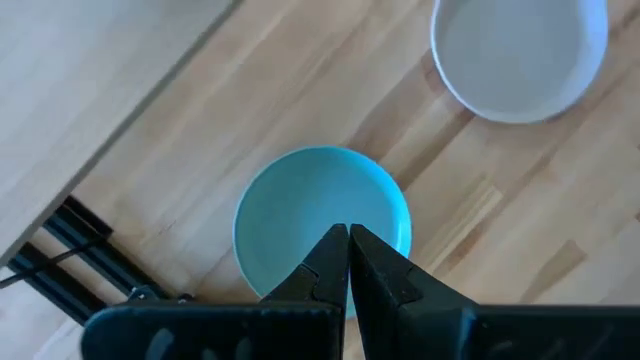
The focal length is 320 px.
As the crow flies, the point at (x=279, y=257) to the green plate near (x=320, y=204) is 7 cm.
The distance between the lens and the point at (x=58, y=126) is 20 cm.
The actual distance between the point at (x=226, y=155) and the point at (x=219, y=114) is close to 4 cm.
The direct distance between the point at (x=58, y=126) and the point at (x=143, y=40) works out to 8 cm.
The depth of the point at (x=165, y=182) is 35 cm.
